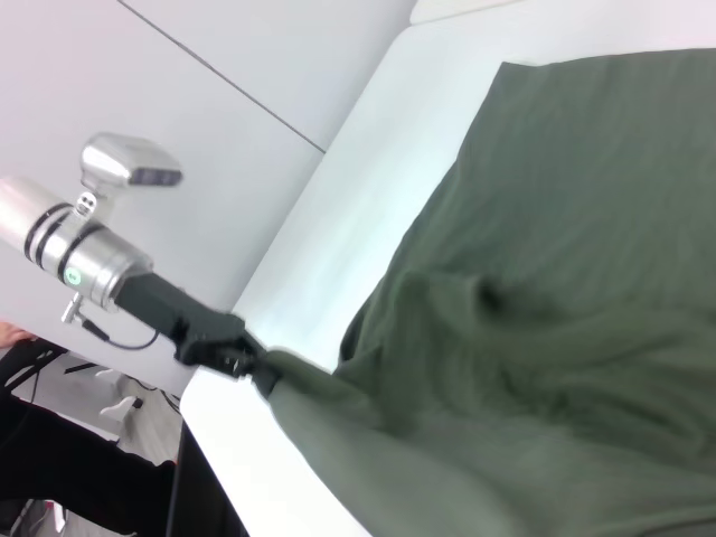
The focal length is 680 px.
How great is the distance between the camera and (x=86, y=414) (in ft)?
10.614

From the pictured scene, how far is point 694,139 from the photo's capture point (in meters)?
0.441

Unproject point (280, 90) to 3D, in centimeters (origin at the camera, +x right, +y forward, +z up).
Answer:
(-11.2, 90.6, 24.1)

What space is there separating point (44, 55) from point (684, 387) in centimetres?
73.6

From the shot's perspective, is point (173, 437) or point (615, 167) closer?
point (615, 167)

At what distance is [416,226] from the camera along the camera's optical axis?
2.145ft

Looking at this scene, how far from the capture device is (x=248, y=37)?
2.863 ft

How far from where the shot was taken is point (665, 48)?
504mm

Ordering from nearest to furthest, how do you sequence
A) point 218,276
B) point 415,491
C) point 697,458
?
point 697,458 → point 415,491 → point 218,276

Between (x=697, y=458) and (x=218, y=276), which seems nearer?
(x=697, y=458)

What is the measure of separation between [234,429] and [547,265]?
424 millimetres

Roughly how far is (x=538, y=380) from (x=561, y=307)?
5.3cm

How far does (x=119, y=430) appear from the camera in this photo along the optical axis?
3.262 m

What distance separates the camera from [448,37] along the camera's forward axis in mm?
804

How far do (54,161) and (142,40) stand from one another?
177 millimetres

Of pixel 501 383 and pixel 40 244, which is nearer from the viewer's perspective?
pixel 501 383

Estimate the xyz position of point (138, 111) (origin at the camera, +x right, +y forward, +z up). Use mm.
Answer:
(-276, 833, 195)

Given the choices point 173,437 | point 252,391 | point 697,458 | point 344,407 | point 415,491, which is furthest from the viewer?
point 173,437

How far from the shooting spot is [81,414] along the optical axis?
3.209m

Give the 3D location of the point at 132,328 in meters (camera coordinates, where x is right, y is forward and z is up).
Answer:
(-0.304, 0.893, -0.075)

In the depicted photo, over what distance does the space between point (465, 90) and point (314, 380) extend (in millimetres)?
352

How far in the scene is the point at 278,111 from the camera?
91.2 centimetres

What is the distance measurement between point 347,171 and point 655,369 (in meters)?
0.532
